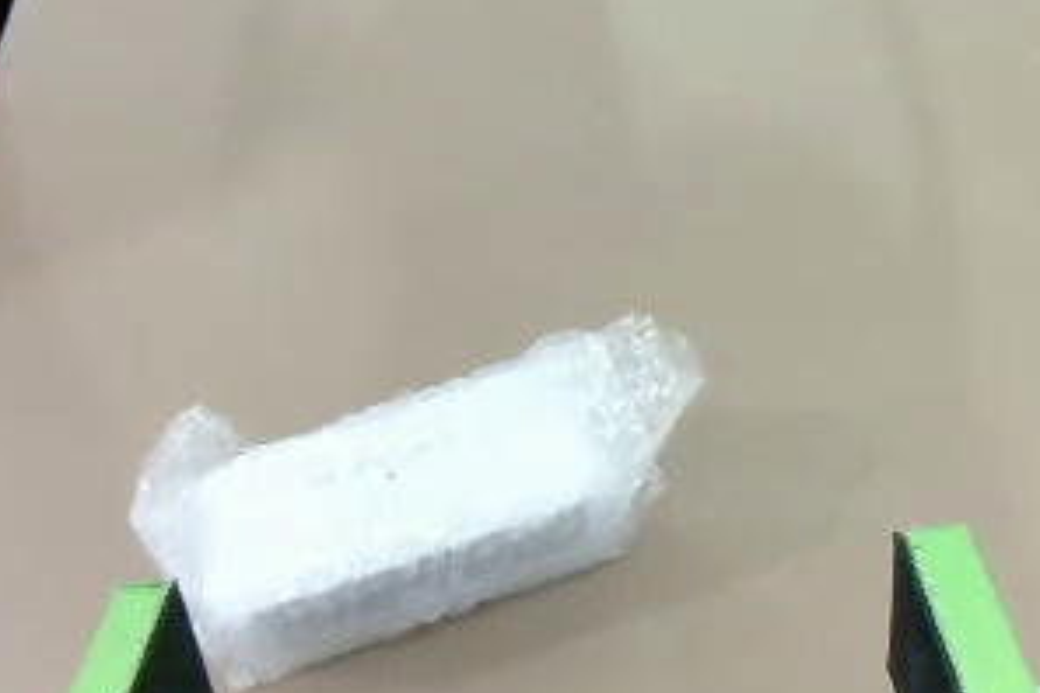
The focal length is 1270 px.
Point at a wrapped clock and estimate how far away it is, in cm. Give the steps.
Pixel: (414, 498)
Edge pixels: (163, 570), (703, 377)
Span in pixels = √((703 − 163)² + (570 − 377)²) = 573 px
Actual span ≈ 17.8 cm
Depth = focal length × actual span / span in pixels = 1270 × 17.8 / 573 = 39.5 cm
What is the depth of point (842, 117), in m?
0.540
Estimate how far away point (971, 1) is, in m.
0.571
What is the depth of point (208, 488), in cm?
38.1
